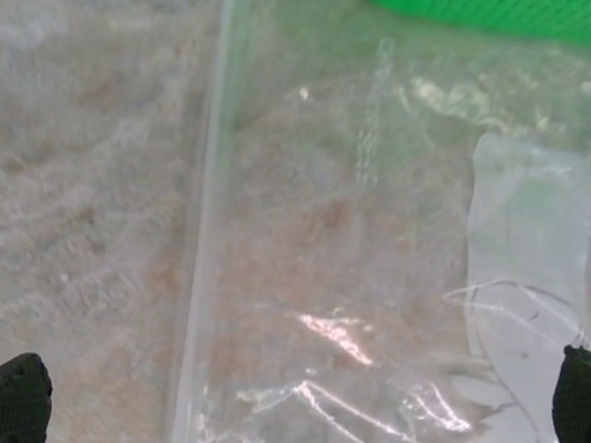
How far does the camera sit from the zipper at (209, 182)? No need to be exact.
23 cm
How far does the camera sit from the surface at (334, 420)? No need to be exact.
22 cm
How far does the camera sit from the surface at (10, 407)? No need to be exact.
8 cm
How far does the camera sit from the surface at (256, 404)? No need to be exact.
22 cm
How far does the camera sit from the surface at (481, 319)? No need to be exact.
25 cm
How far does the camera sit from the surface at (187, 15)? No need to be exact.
23 cm
